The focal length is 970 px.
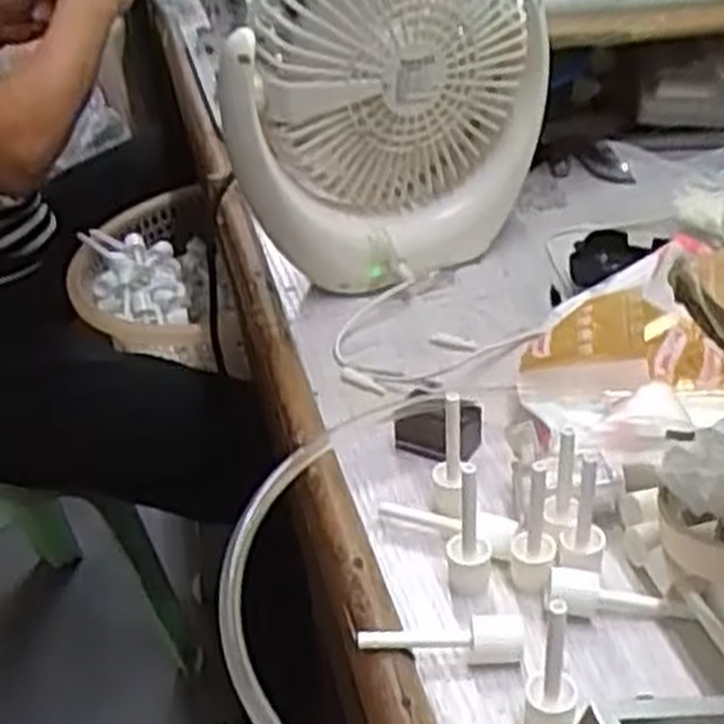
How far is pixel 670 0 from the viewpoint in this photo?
67.7cm

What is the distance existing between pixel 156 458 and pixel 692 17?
593mm

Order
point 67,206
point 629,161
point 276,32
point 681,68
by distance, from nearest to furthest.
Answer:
point 276,32
point 629,161
point 681,68
point 67,206

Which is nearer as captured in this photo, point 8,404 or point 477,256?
point 477,256

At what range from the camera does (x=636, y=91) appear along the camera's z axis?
0.806 meters

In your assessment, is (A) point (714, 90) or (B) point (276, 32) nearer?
(B) point (276, 32)

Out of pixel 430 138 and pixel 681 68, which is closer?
pixel 430 138

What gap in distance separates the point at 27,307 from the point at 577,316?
59.3cm

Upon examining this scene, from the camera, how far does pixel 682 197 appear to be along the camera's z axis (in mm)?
637

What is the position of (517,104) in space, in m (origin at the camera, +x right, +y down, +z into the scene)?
(0.097, -0.160, 0.610)

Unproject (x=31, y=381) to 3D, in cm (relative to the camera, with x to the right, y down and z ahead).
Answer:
(-29.6, 1.9, 89.3)

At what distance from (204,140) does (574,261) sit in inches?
16.32

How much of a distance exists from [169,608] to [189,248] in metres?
0.441

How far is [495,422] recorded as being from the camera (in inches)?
19.90

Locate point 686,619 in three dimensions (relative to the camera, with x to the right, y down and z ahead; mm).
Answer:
(133, 106, 384)

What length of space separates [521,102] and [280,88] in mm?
156

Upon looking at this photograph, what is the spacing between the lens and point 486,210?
24.68 inches

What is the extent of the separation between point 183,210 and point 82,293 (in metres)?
0.166

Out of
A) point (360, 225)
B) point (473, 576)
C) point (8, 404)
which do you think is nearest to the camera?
point (473, 576)

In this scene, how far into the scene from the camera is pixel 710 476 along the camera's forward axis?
0.379 meters

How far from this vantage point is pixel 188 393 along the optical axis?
0.936 m

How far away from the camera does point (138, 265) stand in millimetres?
1041

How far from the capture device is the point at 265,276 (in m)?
0.637
